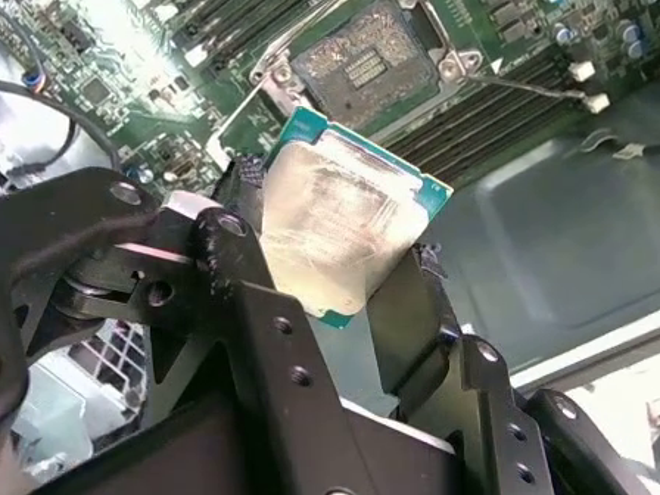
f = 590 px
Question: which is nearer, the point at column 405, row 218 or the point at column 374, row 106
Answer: The point at column 405, row 218.

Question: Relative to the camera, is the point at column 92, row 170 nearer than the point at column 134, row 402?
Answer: Yes.

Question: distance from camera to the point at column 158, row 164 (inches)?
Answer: 12.9 inches.

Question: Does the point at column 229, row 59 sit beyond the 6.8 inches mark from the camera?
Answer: Yes.

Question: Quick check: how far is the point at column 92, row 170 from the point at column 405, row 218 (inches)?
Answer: 3.0 inches.

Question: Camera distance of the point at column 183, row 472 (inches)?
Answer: 2.5 inches.

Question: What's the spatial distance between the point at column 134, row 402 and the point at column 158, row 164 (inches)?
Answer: 5.5 inches.

